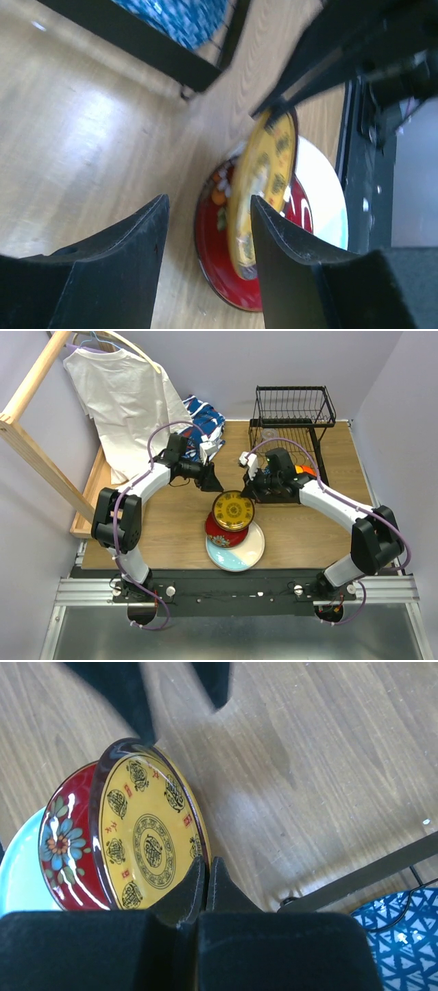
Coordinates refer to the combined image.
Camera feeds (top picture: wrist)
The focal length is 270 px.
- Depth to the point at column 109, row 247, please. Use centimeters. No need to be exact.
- About 8 cm from the camera.
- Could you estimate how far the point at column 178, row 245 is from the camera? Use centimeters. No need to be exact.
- 27 cm, roughly.
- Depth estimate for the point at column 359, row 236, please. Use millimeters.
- Estimated at 417 mm.
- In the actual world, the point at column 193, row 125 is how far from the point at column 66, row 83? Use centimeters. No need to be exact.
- Best guess: 13 cm.
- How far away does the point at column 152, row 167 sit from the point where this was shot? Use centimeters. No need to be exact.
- Roughly 27 cm.
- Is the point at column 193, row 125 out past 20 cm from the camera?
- yes
